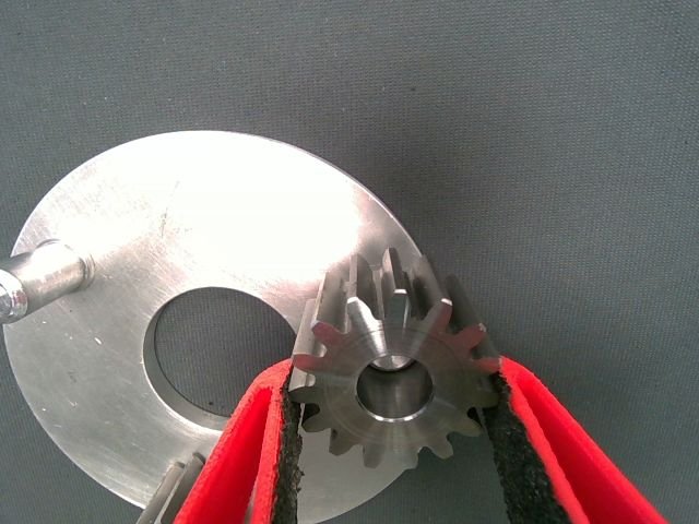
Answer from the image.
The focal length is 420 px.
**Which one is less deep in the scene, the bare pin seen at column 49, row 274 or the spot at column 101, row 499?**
The bare pin seen at column 49, row 274.

